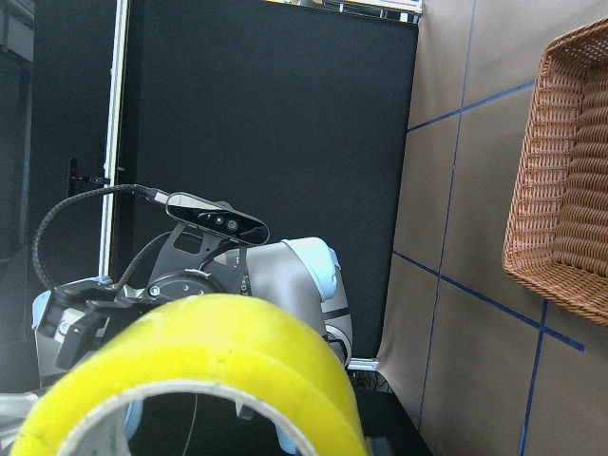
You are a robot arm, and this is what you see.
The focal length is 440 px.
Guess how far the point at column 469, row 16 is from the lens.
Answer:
Roughly 1.05 metres
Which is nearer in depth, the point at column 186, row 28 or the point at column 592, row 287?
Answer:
The point at column 592, row 287
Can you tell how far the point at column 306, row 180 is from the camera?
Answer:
Roughly 1.45 metres
